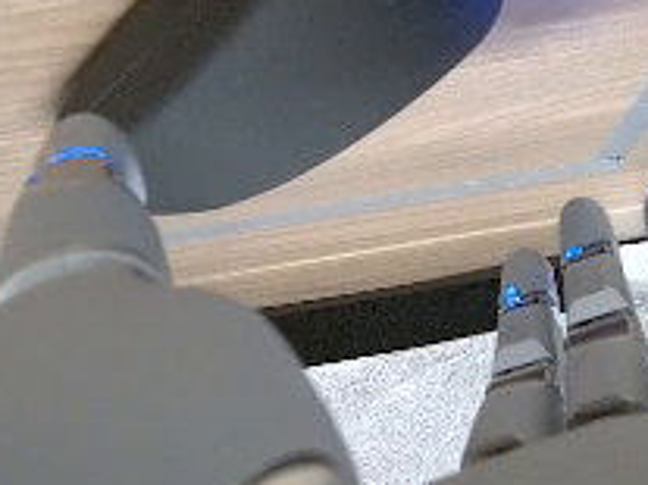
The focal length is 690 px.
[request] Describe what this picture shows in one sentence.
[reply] Gray robotic fingers with small blue accents are near a dark, smooth, curved object resting on a light wooden surface with gray tape along its edge, with a speckled pale floor below.
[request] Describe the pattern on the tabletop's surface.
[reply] Light wood grain
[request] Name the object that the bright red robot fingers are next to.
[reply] The fingers are gray, not red; they're next to a dark, curved object.
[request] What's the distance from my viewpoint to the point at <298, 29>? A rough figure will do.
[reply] 16 cm
